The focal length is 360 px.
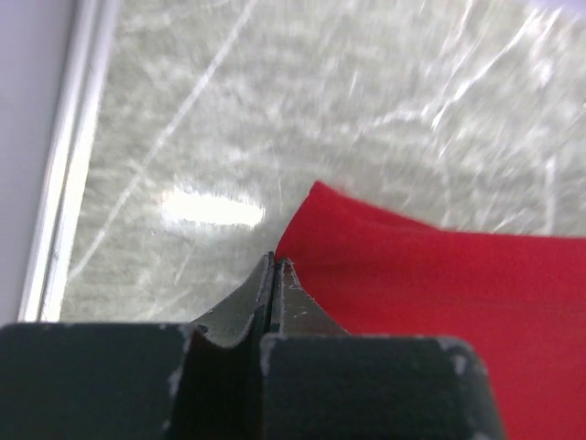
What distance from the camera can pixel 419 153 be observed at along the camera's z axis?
365mm

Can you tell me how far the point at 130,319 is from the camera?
1.042ft

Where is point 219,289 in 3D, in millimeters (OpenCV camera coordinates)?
(-67, 61, 330)

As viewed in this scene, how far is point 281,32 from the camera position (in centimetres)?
34.6

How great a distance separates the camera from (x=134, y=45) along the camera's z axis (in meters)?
0.32

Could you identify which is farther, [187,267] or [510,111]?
[510,111]

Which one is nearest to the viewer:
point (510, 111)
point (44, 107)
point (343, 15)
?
point (44, 107)

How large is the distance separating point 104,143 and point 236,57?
145 millimetres

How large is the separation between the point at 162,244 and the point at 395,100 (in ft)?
0.88

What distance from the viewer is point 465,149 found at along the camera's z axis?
0.37 meters

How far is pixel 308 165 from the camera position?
0.35m

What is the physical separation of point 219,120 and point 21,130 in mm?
161

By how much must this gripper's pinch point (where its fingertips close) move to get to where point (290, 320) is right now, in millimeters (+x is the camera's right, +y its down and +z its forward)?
(6, 5, -67)

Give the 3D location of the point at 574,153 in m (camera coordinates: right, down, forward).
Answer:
(0.315, -0.077, 0.395)

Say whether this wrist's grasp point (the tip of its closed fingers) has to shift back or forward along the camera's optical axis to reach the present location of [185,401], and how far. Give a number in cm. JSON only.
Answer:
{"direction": "back", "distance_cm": 11.3}

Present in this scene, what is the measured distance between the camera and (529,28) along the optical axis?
390 mm

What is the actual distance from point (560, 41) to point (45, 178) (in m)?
0.55

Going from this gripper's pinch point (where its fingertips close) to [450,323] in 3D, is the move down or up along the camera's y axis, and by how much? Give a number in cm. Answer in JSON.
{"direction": "down", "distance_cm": 8.0}

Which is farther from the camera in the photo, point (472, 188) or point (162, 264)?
point (472, 188)

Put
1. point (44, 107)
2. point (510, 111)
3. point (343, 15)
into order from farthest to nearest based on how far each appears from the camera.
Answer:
point (510, 111) → point (343, 15) → point (44, 107)

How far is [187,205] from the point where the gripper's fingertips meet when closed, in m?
0.20

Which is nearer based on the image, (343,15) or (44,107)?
(44,107)

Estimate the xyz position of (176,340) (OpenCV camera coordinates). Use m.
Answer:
(-0.011, 0.011, 0.034)

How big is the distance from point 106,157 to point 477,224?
0.37 metres

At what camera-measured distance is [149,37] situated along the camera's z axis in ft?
1.07

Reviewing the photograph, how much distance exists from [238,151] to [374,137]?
136 millimetres

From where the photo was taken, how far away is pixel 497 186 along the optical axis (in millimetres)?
378
